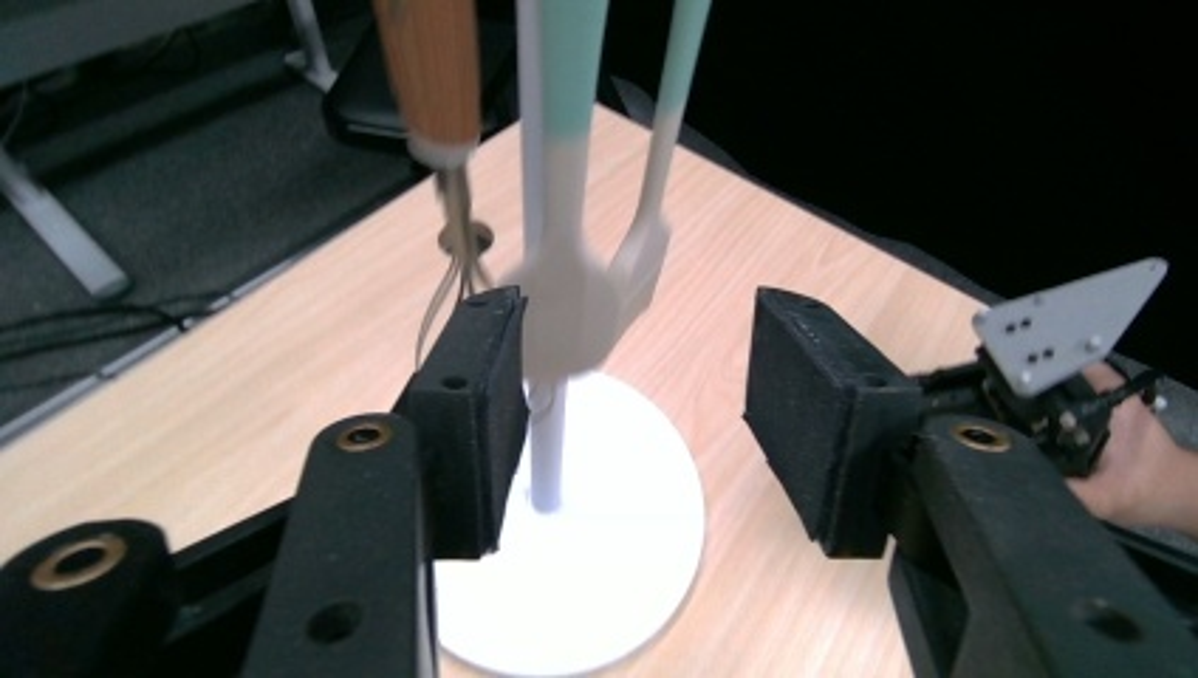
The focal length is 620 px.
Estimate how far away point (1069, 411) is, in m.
0.307
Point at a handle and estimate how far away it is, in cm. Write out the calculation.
Location: (425, 52)
Edges: (391, 84), (478, 84)
Size in pixels = 478 − 391 = 87 px
Real size ≈ 2.0 cm
Distance from the camera = focal length × real size ÷ size in pixels = 620 × 2.0 ÷ 87 = 14.3 cm
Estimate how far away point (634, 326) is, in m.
0.505
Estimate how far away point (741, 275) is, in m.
0.550
